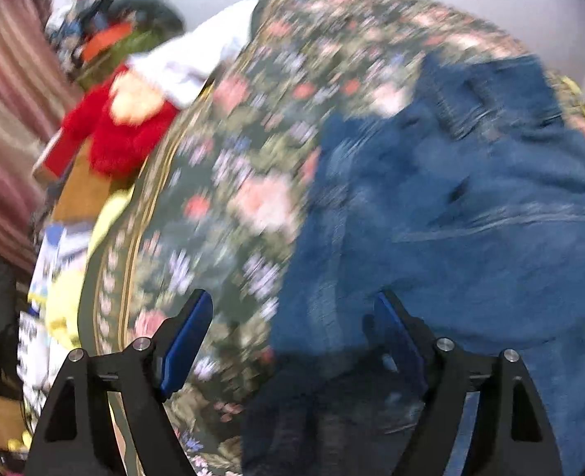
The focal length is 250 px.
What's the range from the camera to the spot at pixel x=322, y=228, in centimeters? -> approximately 19 centimeters
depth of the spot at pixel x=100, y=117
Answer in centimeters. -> approximately 30 centimeters
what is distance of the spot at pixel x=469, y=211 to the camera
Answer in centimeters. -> approximately 17 centimeters
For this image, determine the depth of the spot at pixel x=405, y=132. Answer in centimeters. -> approximately 22 centimeters
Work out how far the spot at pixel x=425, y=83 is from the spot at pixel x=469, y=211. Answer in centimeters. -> approximately 15 centimeters
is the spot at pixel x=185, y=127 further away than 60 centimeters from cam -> no
